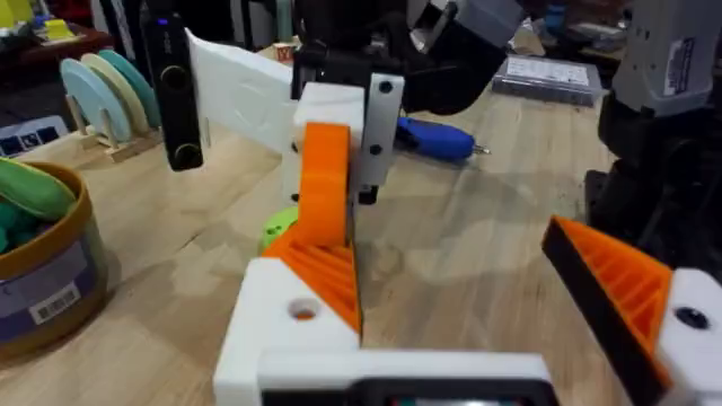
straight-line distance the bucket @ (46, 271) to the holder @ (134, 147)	31 centimetres
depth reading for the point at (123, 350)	32 centimetres
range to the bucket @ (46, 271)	28 centimetres
